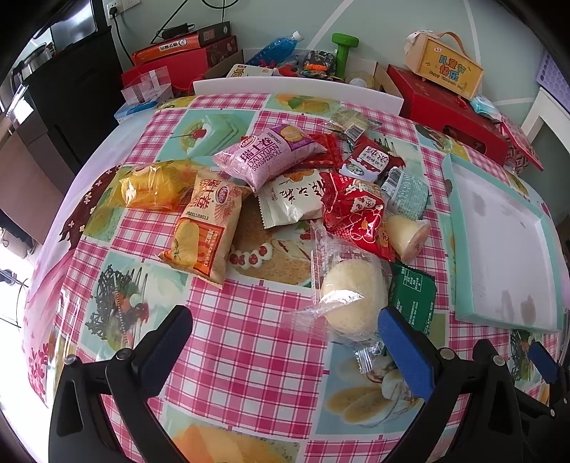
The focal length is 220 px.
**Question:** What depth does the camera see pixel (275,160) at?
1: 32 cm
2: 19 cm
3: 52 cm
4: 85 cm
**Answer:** 2

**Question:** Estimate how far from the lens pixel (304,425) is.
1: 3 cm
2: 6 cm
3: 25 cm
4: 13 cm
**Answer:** 4

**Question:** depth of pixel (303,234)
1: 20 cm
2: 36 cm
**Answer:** 1

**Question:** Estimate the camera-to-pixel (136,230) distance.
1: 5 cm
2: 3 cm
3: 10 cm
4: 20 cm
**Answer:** 4

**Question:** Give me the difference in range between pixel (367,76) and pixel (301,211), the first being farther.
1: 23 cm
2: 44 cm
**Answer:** 1

